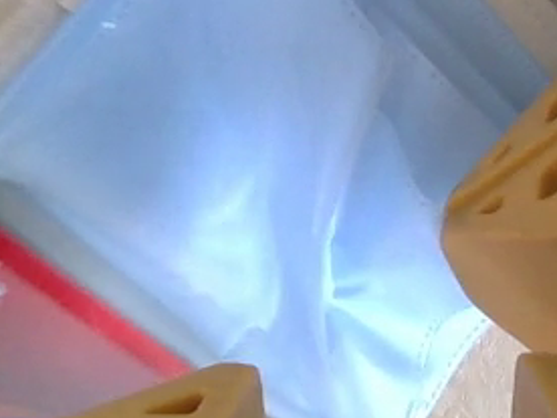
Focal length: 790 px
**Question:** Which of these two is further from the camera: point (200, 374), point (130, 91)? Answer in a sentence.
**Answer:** Point (130, 91) is further.

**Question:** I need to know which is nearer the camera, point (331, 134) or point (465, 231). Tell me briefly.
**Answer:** Point (465, 231).

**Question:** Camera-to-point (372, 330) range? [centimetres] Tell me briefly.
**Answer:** About 15.5 cm.

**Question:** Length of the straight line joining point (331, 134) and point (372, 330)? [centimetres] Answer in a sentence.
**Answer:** It's about 4.1 cm.

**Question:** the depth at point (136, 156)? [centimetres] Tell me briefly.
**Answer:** Looks like 13.3 cm.

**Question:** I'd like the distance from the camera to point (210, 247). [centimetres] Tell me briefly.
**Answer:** Depth: 14.2 cm.

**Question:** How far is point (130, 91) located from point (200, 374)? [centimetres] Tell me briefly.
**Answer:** Looks like 5.5 cm.

